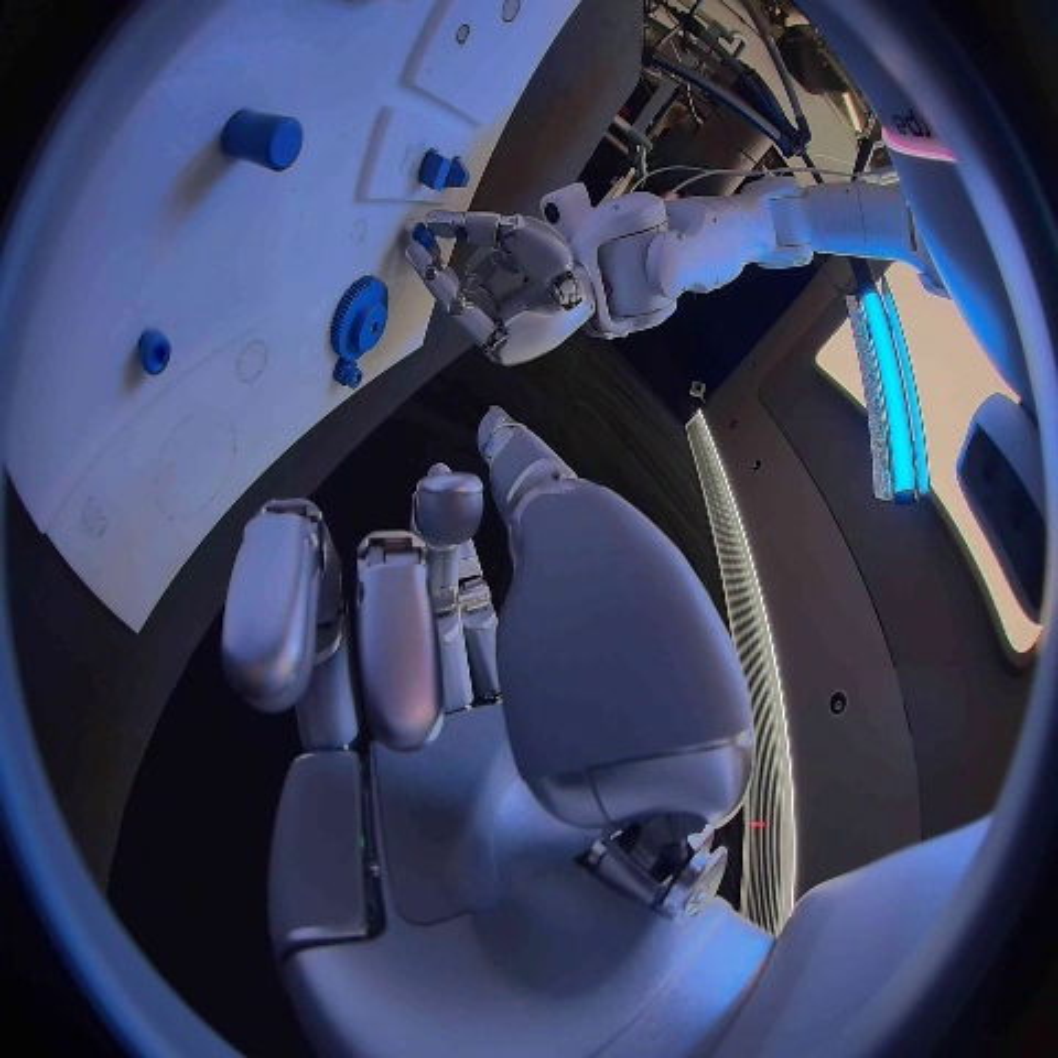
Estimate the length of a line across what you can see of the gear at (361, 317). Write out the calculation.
Physical size: about 5.8 cm
Edge pixels: (338, 356), (381, 284)
Size in the image = sqrt((381 - 338)^2 + (356 - 284)^2) = 84 px
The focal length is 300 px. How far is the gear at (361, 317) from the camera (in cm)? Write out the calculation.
Distance = focal length * physical size / size in the image = 300 * 5.8 / 84 = 20.7 cm
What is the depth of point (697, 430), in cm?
298.2
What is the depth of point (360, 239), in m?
0.152
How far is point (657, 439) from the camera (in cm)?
213.7
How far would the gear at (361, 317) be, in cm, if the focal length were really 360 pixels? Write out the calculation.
Distance = focal length * physical size / size in the image = 360 * 5.8 / 84 = 24.9 cm
